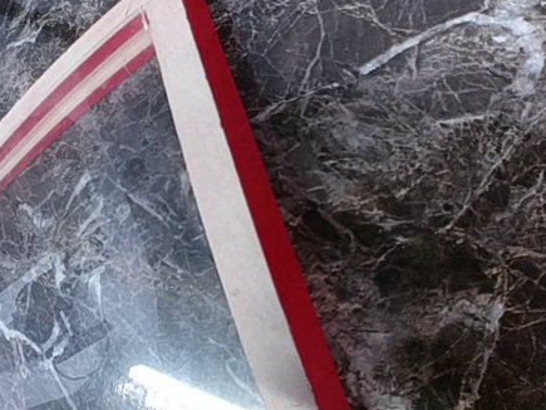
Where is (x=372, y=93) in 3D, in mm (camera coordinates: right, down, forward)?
(30, -34, 125)

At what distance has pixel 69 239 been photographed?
0.603 feet

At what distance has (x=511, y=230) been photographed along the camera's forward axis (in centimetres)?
10.3

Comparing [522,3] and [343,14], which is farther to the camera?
[343,14]

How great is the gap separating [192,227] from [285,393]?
6.8 cm

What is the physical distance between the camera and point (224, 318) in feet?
0.464

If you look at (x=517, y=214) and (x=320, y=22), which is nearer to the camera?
(x=517, y=214)

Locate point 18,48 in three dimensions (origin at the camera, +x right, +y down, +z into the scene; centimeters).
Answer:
(-16.4, -10.1, 23.1)

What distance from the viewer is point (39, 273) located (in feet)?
0.638

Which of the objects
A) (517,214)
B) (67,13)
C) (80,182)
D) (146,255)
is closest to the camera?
(517,214)

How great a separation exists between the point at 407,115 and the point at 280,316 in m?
0.067

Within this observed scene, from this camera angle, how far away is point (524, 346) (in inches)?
3.87

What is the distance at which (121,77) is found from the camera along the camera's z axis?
0.174 meters

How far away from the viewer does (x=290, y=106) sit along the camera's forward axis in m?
0.137

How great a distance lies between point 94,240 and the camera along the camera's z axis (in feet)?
0.573

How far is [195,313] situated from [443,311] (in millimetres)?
84

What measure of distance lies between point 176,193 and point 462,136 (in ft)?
0.327

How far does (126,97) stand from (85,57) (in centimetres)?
2.5

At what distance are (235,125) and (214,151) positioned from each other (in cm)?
1.3

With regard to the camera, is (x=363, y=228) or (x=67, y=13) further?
(x=67, y=13)

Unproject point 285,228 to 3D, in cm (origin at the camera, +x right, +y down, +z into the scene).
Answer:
(0.4, 0.7, 13.4)

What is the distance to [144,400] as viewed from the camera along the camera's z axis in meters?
0.156

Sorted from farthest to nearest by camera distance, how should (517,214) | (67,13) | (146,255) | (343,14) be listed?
(67,13) > (146,255) > (343,14) > (517,214)
